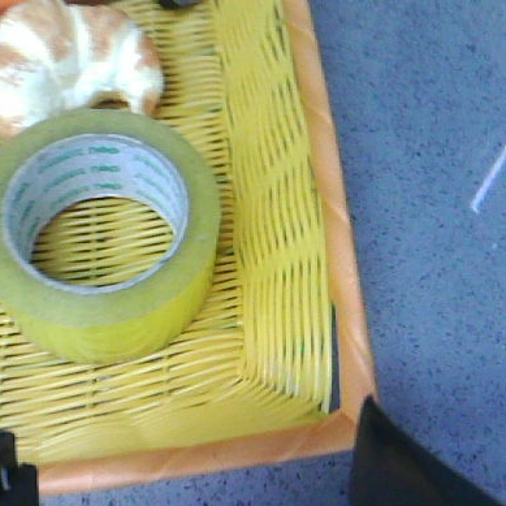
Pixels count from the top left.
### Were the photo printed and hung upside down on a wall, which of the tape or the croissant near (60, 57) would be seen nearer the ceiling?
the tape

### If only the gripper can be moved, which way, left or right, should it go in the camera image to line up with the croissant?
left

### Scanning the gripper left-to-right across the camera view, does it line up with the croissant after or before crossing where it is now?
before

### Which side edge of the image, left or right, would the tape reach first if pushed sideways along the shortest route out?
left

